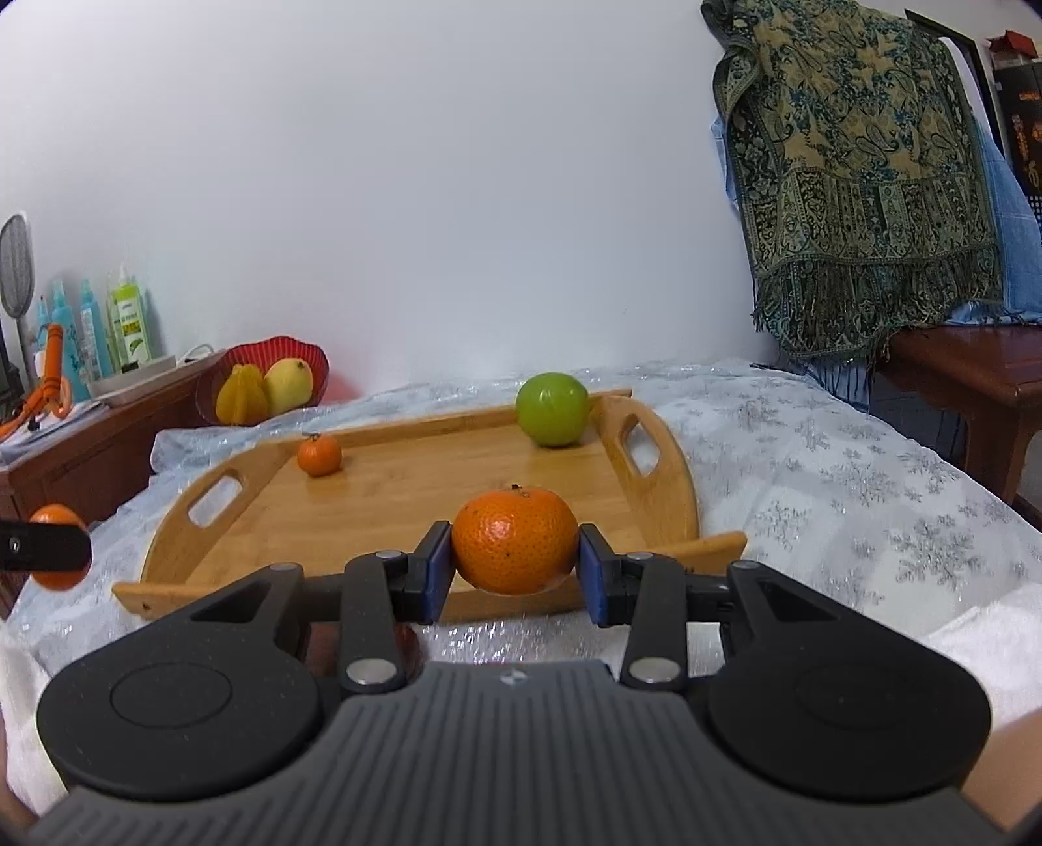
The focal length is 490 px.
Prompt: For a 3 cm opening, is the green apple @ (551, 403) narrow enough? Yes or no?
Response: No

Prompt: Could you check which is nearer to the camera, the green apple @ (551, 403) or the red basket @ (204, 392)?
Response: green apple

